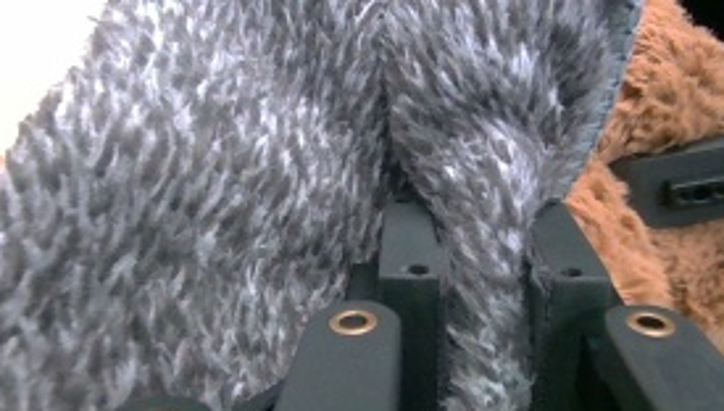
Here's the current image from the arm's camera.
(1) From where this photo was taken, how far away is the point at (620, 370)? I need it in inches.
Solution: The point at (620, 370) sits about 2.6 in away.
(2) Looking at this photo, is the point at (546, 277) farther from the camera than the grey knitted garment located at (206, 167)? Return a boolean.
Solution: False
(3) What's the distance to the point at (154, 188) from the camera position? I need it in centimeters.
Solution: Close to 11.7 cm.
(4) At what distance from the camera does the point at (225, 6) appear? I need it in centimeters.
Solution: About 12.0 cm.
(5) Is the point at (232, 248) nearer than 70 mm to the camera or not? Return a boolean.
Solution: False
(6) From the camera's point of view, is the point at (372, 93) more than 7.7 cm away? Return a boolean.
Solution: True
